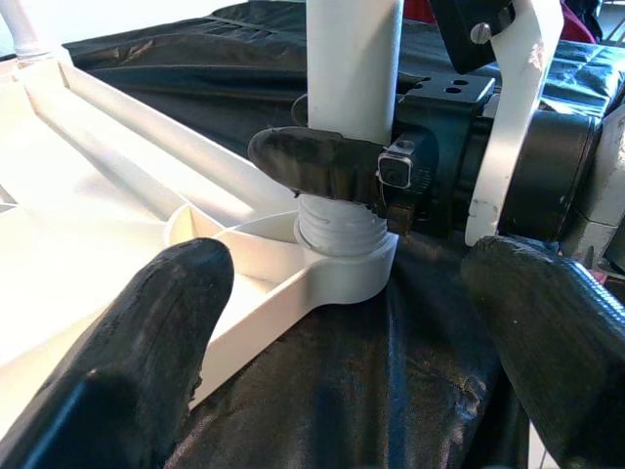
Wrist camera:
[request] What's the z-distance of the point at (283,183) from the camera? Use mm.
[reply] 159 mm
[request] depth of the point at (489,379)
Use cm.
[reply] 16.8 cm
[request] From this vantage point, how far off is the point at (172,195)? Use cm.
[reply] 23.2 cm
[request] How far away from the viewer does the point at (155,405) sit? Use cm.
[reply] 6.1 cm
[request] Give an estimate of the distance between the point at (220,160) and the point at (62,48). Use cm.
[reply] 28.1 cm
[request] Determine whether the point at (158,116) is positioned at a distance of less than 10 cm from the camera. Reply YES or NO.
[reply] NO
